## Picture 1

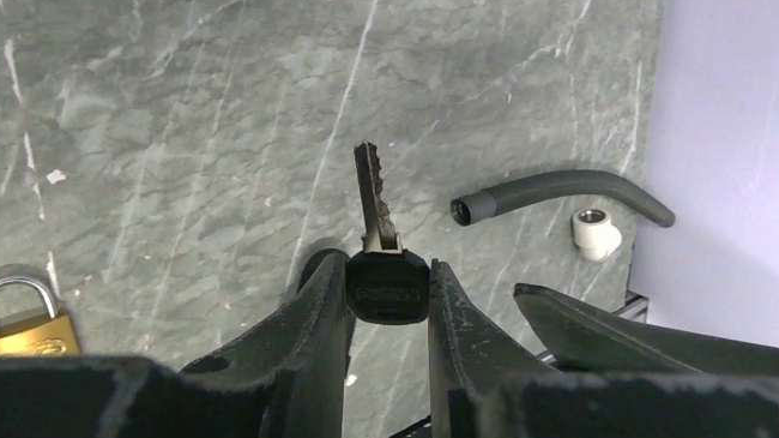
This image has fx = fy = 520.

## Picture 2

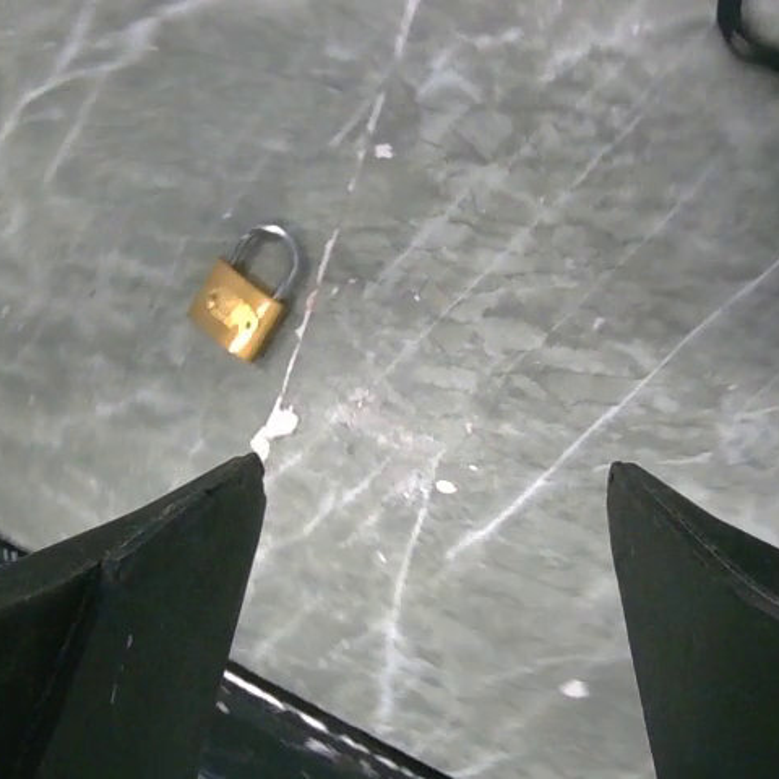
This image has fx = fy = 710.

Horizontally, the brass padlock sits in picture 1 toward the left.
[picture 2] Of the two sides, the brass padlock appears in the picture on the left.
